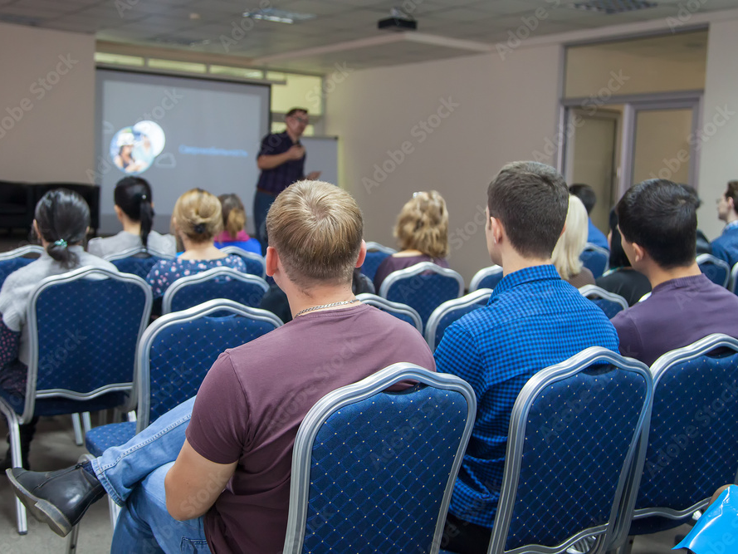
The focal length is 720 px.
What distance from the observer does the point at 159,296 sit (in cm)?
299

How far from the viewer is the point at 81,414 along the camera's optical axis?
337 centimetres

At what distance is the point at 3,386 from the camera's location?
8.38 ft

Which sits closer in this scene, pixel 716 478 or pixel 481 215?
pixel 716 478

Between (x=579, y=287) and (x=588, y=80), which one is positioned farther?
(x=588, y=80)

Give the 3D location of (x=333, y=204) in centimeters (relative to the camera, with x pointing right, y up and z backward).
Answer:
(-6, 13, -126)

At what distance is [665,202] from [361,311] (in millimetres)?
1121

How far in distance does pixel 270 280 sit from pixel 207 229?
0.63 metres

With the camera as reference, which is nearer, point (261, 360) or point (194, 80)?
point (261, 360)

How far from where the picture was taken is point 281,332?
1.20m

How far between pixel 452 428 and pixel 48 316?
1664 millimetres

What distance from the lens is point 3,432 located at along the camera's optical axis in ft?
11.1

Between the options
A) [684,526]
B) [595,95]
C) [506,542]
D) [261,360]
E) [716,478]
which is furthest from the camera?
[595,95]

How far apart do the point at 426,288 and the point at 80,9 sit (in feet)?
20.6

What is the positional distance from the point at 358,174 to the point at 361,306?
10.4m

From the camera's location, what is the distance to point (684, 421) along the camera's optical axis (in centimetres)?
166

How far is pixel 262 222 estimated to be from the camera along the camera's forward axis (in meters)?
6.57

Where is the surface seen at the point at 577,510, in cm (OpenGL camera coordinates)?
(44, -50, -153)

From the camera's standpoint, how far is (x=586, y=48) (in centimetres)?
841

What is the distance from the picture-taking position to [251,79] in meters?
10.4

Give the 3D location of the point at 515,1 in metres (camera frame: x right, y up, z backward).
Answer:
(1.39, 2.62, -6.82)

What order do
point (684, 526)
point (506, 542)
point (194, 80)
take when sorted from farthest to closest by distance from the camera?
1. point (194, 80)
2. point (684, 526)
3. point (506, 542)

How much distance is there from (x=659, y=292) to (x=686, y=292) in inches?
2.6
